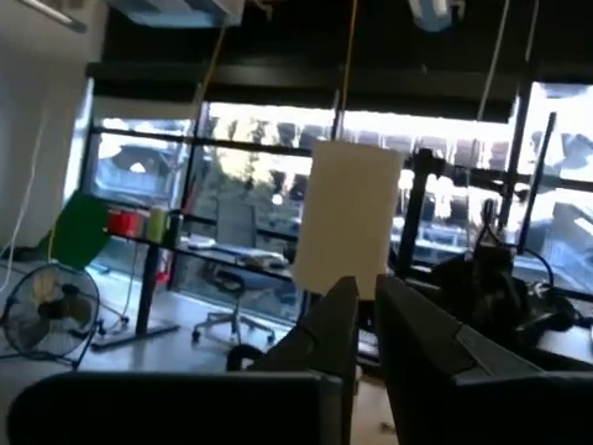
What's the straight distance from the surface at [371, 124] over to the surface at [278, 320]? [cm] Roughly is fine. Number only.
203
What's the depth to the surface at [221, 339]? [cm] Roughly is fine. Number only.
366
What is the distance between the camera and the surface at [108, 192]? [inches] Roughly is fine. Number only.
182
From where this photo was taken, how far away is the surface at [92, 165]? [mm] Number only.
4687
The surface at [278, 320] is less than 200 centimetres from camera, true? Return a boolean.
false
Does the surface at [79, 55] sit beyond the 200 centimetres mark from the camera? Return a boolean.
true
